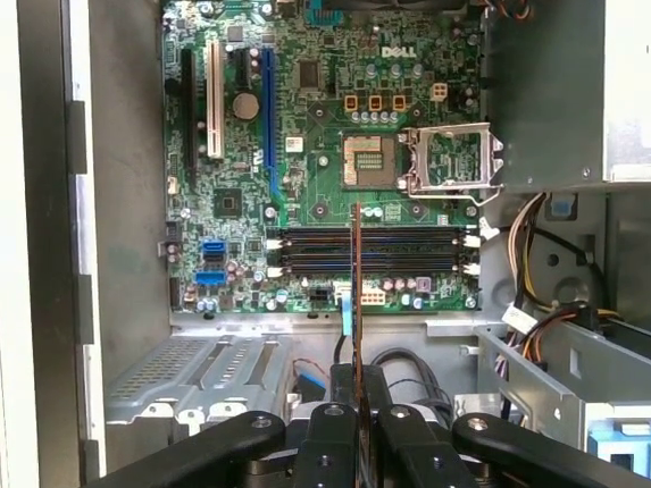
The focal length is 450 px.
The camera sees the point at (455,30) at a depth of 33.4 cm.
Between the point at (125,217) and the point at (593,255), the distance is 35.5 cm.
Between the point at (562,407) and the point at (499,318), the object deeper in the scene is the point at (499,318).
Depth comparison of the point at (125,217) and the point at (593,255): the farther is the point at (593,255).
